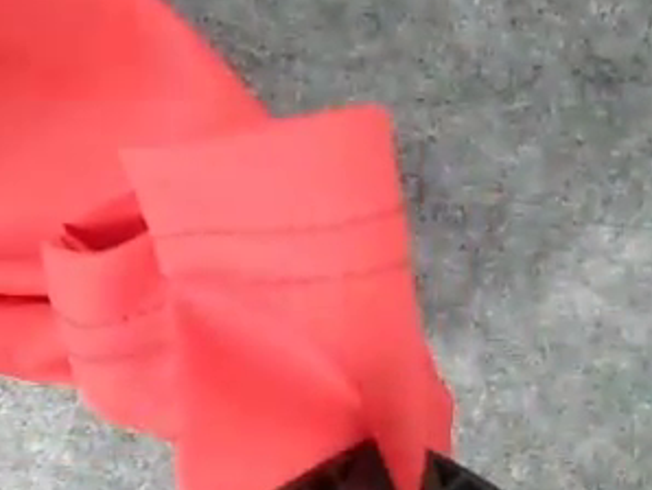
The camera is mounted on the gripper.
- Which is nearer to us in this shot, pixel 154,482 or pixel 77,176? Tell me briefly.
- Pixel 77,176, by the look of it.
- Which is nearer to us in this shot, pixel 626,333 or pixel 189,55? Tell me briefly.
- Pixel 189,55, by the look of it.
- At what distance from the camera does pixel 57,344 appear? No need to be exact. Tell me briefly.
- Approximately 219 mm.
